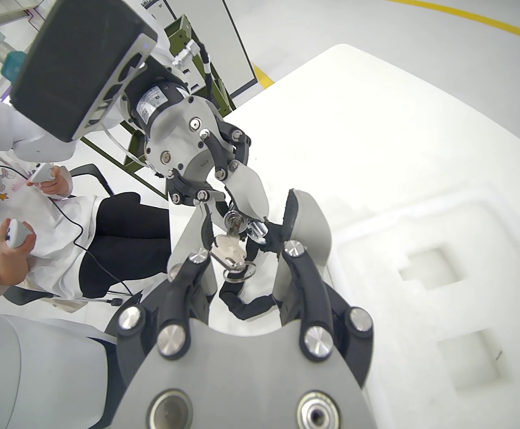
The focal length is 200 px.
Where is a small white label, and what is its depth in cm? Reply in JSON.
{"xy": [148, 103], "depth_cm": 17.2}
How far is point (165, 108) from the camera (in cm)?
17.0
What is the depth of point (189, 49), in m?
0.18
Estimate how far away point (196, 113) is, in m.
0.16
